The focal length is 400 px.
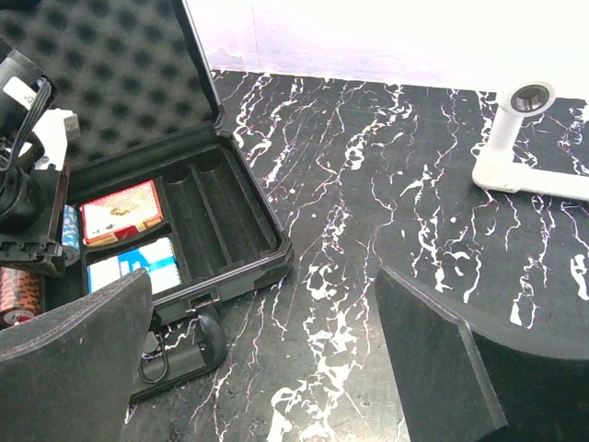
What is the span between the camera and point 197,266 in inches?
16.71

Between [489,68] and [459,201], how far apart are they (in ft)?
0.795

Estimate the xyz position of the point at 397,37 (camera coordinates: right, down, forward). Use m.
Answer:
(0.148, -0.267, 0.591)

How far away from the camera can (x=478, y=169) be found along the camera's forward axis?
0.468 metres

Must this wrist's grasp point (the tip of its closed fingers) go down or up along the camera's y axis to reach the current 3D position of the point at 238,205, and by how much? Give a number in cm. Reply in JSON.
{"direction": "up", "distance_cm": 3.8}

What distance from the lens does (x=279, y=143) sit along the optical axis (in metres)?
0.566

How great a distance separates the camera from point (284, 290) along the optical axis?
0.415 m

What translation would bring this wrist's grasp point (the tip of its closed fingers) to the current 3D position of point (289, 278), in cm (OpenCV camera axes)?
(0.5, 4.1, 27.6)

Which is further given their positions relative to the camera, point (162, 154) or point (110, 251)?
point (162, 154)

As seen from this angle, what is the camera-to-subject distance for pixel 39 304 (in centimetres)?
39.4

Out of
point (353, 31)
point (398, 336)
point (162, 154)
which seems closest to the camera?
point (398, 336)

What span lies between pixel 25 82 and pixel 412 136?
44.8 cm

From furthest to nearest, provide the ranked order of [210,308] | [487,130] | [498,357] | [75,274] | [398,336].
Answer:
[487,130] > [75,274] > [210,308] > [398,336] > [498,357]

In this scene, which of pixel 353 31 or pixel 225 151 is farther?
pixel 353 31

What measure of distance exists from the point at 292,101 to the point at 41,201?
399mm

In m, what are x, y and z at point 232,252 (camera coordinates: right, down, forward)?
(-0.068, 0.035, 0.430)

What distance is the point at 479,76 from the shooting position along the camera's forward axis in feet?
1.964

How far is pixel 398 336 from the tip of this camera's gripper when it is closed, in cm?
5.2

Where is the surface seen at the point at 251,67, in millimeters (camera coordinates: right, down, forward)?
(-76, -267, 694)

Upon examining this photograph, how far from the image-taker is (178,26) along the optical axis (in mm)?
492

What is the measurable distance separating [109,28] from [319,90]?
1.033 feet

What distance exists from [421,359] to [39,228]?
0.345 m

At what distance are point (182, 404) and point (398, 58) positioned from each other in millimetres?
550

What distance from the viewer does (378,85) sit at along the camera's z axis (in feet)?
2.085

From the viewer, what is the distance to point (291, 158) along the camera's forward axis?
54.3 centimetres

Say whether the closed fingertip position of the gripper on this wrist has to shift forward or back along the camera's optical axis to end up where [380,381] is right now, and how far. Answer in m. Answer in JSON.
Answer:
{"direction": "forward", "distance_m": 0.202}
